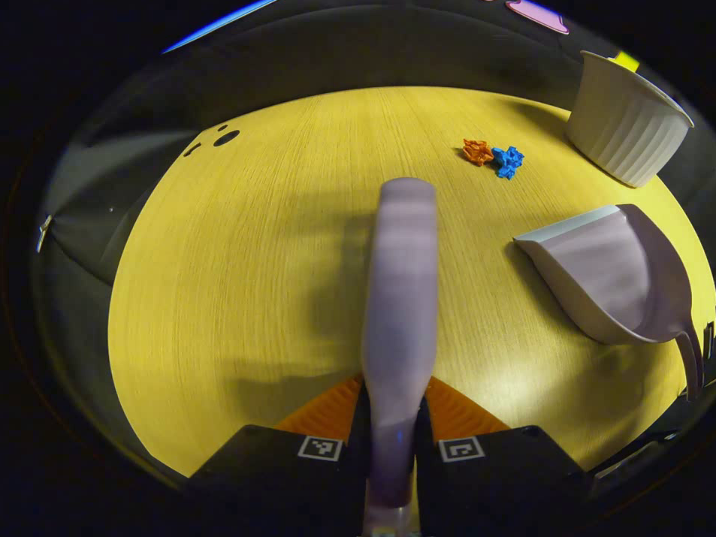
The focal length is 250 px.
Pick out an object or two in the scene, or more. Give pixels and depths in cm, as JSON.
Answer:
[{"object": "lilac plastic broom", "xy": [401, 298], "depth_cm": 11.1}, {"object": "broom handle", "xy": [394, 418], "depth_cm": 8.8}]

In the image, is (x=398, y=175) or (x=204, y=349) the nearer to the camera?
(x=204, y=349)

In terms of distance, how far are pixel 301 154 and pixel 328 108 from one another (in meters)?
0.162

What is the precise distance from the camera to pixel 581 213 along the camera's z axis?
17.1cm

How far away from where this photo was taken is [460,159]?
0.222m

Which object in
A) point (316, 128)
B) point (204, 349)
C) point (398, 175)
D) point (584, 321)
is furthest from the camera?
point (316, 128)

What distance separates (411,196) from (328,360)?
0.431 ft

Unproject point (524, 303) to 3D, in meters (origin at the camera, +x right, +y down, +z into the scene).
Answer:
(0.122, 0.030, 0.145)

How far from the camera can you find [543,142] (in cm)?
23.1

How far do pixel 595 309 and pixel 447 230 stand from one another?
0.451 ft

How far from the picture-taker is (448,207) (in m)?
0.194

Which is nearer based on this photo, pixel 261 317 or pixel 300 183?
pixel 261 317

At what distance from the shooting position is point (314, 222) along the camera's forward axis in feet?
0.672

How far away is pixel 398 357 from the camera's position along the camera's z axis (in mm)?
99

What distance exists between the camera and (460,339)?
0.143 meters

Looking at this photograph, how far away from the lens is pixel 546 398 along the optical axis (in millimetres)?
107

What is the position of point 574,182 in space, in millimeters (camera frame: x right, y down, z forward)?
(266, -130, 192)

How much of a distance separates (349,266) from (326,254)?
0.023m
